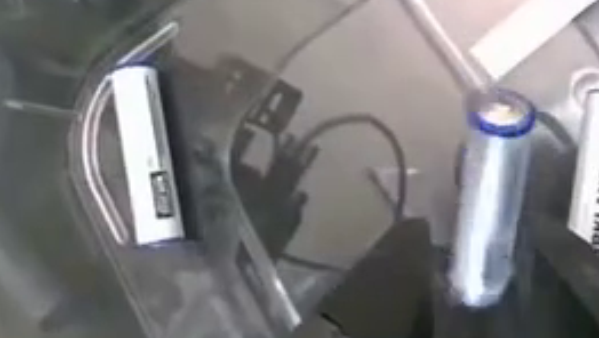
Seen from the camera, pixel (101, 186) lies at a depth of 7.9 inches.
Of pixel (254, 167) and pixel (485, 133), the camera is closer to pixel (485, 133).
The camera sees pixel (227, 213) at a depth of 7.3 inches.
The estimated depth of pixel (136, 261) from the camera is 7.7 inches.
